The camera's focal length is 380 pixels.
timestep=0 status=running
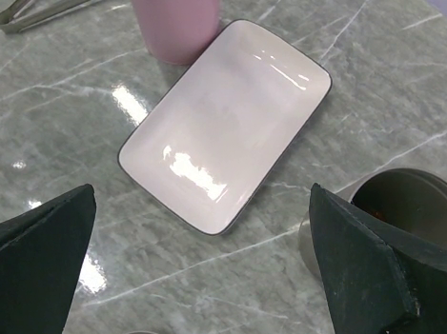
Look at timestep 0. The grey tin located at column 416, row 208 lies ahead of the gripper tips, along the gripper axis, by 3.9 inches.
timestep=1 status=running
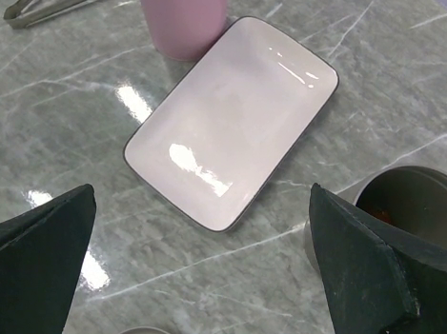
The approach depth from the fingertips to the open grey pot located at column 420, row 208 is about 4.0 inches.
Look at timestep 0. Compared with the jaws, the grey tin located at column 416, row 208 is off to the right.
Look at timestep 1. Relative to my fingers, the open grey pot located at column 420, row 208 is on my right.
